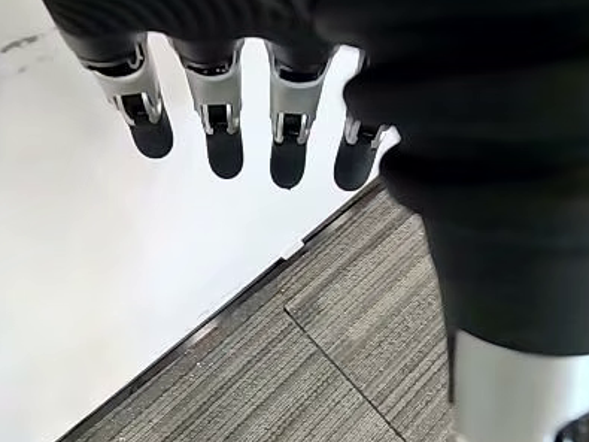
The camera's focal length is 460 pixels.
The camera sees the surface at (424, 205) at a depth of 2.6 in.
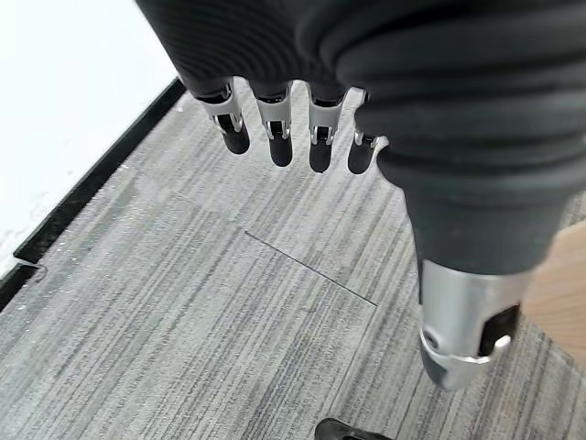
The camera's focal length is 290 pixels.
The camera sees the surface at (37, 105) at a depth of 18.6 in.
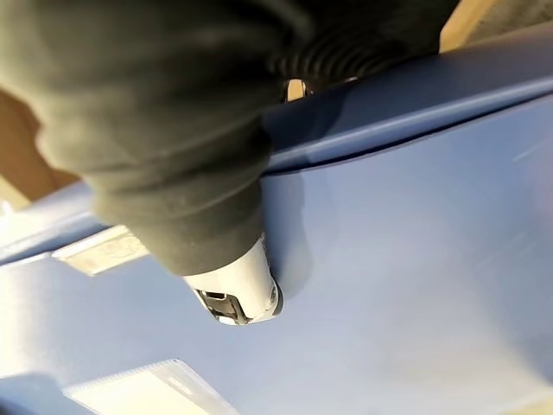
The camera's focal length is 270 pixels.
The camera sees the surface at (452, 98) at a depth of 3.3 in.
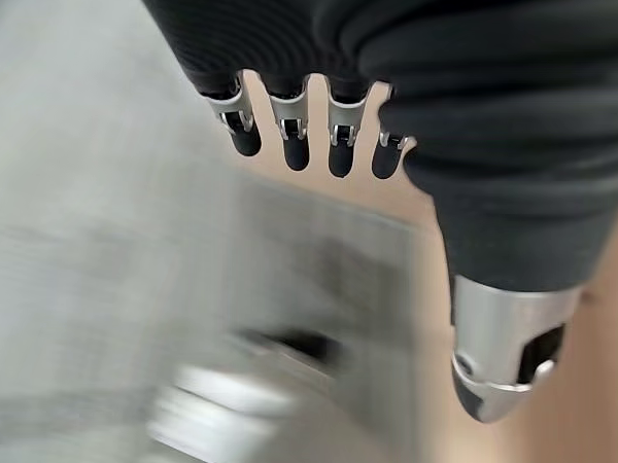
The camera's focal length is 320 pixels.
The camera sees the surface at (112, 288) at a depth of 24.0 in.
